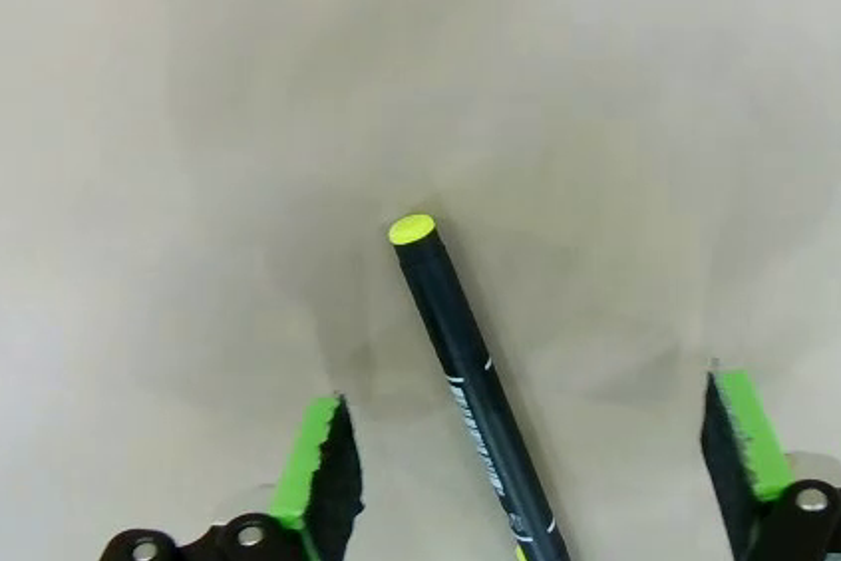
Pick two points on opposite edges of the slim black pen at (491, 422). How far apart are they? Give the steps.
Physical size ≈ 1.0 cm
Edge pixels: (469, 432), (513, 414)
Size in pixels = √((513 − 469)² + (432 − 414)²) = 48 px
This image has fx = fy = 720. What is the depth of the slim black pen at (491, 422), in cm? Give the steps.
Distance = focal length × physical size / size in pixels = 720 × 1.0 / 48 = 15.0 cm
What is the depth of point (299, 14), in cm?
12.9
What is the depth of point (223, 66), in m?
0.133
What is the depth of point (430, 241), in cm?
13.7
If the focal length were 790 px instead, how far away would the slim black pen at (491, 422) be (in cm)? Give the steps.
Distance = focal length × physical size / size in pixels = 790 × 1.0 / 48 = 16.5 cm
